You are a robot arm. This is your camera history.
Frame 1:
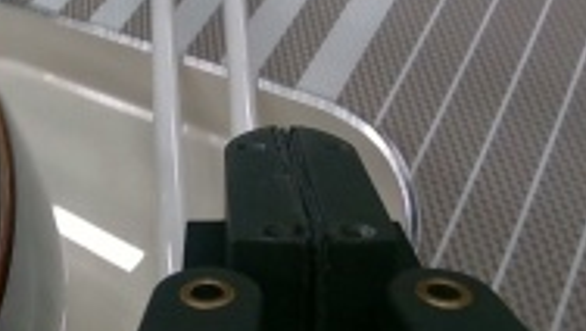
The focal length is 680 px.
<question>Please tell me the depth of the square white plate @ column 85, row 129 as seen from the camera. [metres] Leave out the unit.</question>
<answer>0.172</answer>
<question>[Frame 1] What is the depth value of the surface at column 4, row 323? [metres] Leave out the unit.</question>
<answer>0.078</answer>
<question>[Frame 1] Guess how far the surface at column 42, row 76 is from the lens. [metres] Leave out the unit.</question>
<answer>0.182</answer>
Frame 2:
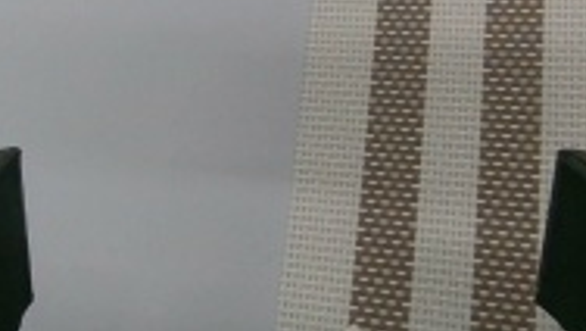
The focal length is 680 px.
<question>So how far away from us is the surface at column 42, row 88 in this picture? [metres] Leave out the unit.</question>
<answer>0.158</answer>
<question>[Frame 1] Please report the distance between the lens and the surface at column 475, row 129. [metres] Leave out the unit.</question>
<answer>0.167</answer>
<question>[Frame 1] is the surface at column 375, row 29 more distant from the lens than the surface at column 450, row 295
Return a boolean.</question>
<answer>True</answer>
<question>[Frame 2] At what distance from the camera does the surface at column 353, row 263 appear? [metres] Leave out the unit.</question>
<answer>0.138</answer>
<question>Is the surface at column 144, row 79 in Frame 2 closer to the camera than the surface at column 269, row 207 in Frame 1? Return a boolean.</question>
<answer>False</answer>
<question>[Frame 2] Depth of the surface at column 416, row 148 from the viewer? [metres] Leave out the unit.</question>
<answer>0.142</answer>
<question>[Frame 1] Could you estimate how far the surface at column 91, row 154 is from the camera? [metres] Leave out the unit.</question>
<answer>0.168</answer>
